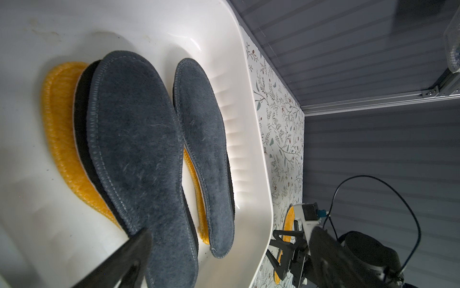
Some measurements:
the orange-yellow insole at pixel (60,84) relative to gripper - Left by 13.1 centimeters; up by 7.0 centimeters; forward by 6.8 centimeters.
